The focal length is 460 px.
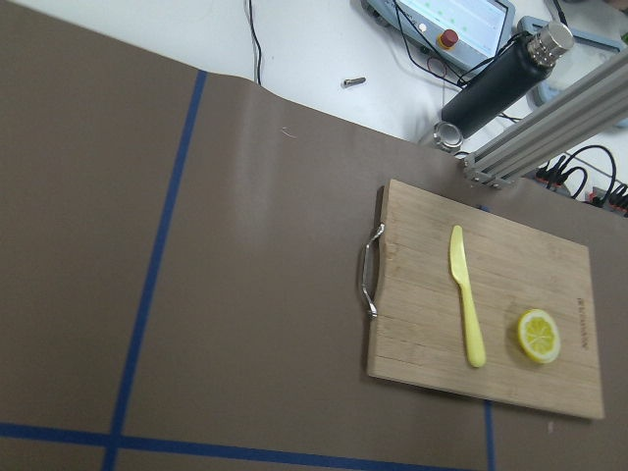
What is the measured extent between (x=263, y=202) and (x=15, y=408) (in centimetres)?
29.9

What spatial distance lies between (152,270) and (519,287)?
45.1 centimetres

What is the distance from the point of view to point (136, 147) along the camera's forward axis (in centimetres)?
48.5

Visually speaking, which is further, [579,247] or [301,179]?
[579,247]

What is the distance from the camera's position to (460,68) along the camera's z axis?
833mm

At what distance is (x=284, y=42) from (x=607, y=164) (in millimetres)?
666

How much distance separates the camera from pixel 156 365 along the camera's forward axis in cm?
42.8

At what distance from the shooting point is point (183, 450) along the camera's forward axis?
414mm

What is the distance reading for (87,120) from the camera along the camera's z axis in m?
0.476

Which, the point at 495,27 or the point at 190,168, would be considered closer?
the point at 190,168

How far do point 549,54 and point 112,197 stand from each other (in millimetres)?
599

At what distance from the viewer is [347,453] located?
1.524 ft

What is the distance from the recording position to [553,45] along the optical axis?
0.622 metres

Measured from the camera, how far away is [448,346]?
527 millimetres

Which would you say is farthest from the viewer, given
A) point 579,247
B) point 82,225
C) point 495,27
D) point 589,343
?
point 495,27

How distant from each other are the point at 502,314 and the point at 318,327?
0.796 feet

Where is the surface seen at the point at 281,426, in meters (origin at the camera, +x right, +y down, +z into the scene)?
(-0.033, 0.186, 0.450)

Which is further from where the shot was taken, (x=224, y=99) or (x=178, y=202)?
(x=224, y=99)

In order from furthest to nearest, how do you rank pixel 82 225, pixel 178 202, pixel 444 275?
pixel 444 275 > pixel 178 202 > pixel 82 225

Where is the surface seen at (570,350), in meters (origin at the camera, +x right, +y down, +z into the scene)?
(0.332, 0.146, 0.591)

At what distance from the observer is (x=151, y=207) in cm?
47.2

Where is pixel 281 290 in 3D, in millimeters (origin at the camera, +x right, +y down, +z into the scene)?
(-36, 57, 493)

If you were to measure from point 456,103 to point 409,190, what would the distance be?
11.10 inches
